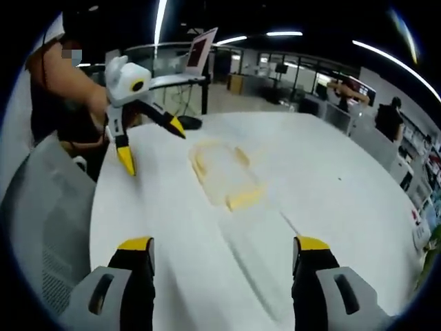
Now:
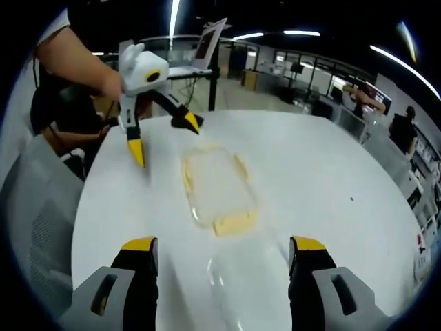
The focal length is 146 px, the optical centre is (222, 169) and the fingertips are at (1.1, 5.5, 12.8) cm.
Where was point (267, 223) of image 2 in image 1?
[271, 200]
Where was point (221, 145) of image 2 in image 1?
[222, 140]
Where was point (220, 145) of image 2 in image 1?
[221, 141]
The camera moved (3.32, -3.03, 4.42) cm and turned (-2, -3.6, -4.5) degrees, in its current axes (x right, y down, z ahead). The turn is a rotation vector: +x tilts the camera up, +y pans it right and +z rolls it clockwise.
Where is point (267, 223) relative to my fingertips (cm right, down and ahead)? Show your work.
Match in image 1: (271, 200)
Lens distortion: too large to triangulate
Estimated depth: about 20.8 cm
Right of the camera: about 7.0 cm
Down from the camera: about 8.4 cm
Offset = (right, down, depth) - fingertips = (7.0, 8.4, 20.8) - (1.1, 5.5, 12.8) = (5.9, 2.9, 8.0) cm
If I closed now, would that point be between the fingertips? no
